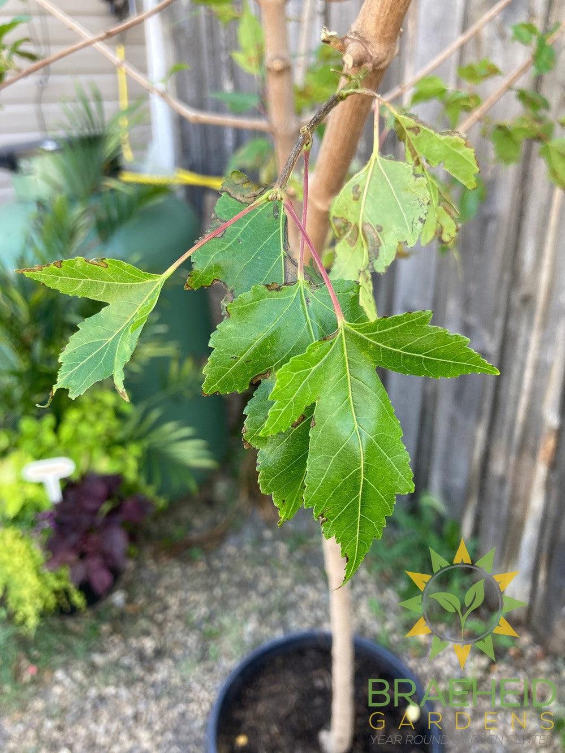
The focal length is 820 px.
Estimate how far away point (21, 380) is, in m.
1.01
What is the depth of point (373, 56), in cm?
46.5
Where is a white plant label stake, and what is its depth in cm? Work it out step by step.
Position in the image: (50, 474)
Edges: (22, 472), (69, 475)
Size in pixels = √((69 − 22)² + (475 − 472)²) = 47 px
Actual size ≈ 5.2 cm
Distance from the camera = focal length × actual size ÷ size in pixels = 820 × 5.2 ÷ 47 = 90.7 cm
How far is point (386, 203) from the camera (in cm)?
46.4
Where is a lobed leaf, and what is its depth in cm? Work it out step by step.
Position in the image: (359, 419)
Edges: (346, 578), (393, 317)
Size in pixels = √((393 − 346)² + (578 − 317)²) = 265 px
Actual size ≈ 13.3 cm
Distance from the camera = focal length × actual size ÷ size in pixels = 820 × 13.3 ÷ 265 = 41.2 cm
